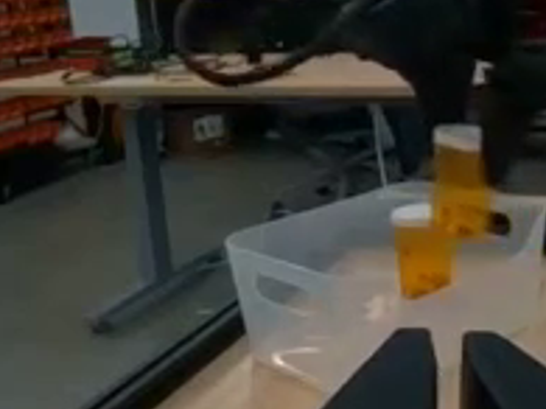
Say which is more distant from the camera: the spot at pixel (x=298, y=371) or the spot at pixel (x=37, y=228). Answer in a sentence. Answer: Between the spot at pixel (x=298, y=371) and the spot at pixel (x=37, y=228), the one lying at greater depth is the spot at pixel (x=37, y=228).
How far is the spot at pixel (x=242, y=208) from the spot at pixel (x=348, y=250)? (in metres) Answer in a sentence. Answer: Going straight from the spot at pixel (x=242, y=208) to the spot at pixel (x=348, y=250) covers 3.60 metres.
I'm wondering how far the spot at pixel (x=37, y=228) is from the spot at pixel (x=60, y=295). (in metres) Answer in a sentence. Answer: The vector from the spot at pixel (x=60, y=295) to the spot at pixel (x=37, y=228) has a length of 0.99 metres.
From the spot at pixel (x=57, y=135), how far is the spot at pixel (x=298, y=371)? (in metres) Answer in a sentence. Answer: Between the spot at pixel (x=57, y=135) and the spot at pixel (x=298, y=371), the distance is 5.04 metres.
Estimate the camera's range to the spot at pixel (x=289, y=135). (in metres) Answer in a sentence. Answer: The distance between the lens and the spot at pixel (x=289, y=135) is 5.57 metres.
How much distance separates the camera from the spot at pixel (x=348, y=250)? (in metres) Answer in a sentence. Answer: The camera depth at the spot at pixel (x=348, y=250) is 0.68 metres.
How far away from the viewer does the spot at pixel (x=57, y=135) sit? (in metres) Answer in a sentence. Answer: The camera's distance to the spot at pixel (x=57, y=135) comes out to 5.45 metres.
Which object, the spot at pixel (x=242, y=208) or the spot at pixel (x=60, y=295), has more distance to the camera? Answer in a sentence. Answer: Of the spot at pixel (x=242, y=208) and the spot at pixel (x=60, y=295), the more distant from the viewpoint is the spot at pixel (x=242, y=208).
